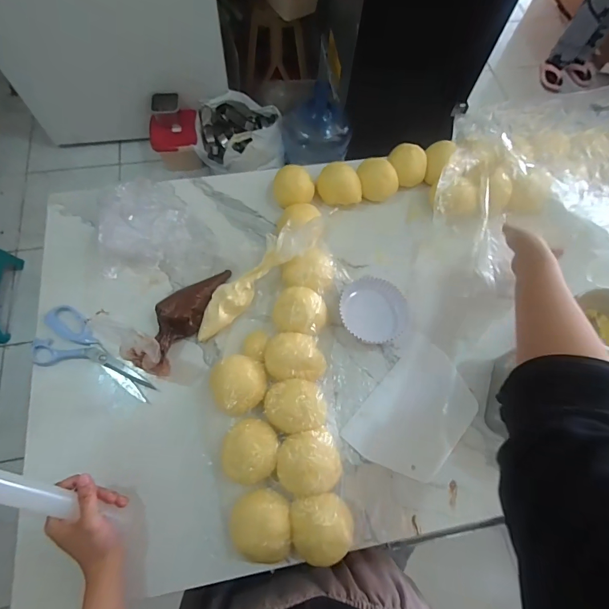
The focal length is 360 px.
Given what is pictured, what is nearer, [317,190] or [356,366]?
[356,366]

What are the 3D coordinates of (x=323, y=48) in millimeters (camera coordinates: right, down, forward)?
(82, -1091, 1548)

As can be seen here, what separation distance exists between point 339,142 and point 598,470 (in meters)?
1.34

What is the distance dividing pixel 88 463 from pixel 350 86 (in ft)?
4.34

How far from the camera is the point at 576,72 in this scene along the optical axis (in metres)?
1.83

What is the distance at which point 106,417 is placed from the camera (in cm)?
49.5

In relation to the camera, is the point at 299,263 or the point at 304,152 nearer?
the point at 299,263

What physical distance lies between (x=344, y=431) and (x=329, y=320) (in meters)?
0.16

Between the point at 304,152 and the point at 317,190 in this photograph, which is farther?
the point at 304,152

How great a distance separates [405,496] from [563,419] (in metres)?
0.27

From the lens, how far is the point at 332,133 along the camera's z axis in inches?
52.45

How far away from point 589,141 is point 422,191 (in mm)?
304

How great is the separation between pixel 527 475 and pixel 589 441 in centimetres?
4.9

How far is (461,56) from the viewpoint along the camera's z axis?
3.454ft

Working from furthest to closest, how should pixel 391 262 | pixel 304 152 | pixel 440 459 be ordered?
pixel 304 152 → pixel 391 262 → pixel 440 459

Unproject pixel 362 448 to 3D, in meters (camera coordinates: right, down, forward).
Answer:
(0.078, 0.193, 0.486)

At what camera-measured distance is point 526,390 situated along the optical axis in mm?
310

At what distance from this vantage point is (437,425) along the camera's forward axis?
0.50 meters

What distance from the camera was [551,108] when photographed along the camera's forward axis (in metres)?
0.67

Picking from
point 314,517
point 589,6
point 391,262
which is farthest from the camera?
point 589,6

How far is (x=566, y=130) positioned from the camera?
2.134ft

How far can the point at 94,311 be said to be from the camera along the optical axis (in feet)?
1.75

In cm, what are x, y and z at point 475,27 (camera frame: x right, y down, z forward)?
(46.9, -75.8, 99.4)
